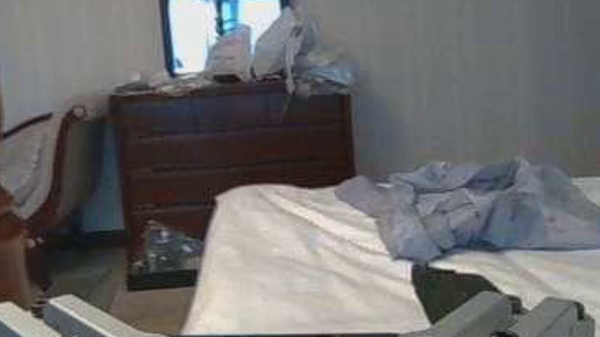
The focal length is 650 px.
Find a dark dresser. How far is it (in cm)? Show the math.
Position in the image: (213, 139)
Opposite edges: (122, 179), (351, 150)
Size in the image = sqrt((351 - 122)^2 + (179 - 150)^2) = 231 px
True size: about 112.7 cm
Distance from the camera = focal length * true size / size in the image = 650 * 112.7 / 231 = 317.1 cm
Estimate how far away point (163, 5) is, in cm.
354.2
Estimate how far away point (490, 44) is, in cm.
358.5
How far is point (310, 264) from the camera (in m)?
1.097
